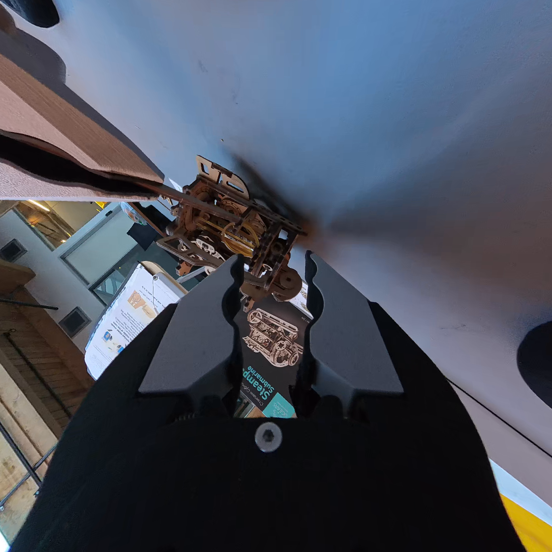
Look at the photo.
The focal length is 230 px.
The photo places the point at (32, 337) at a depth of 12.1 feet.
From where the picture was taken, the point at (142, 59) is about 0.5 feet away.
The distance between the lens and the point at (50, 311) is 13.6 feet.
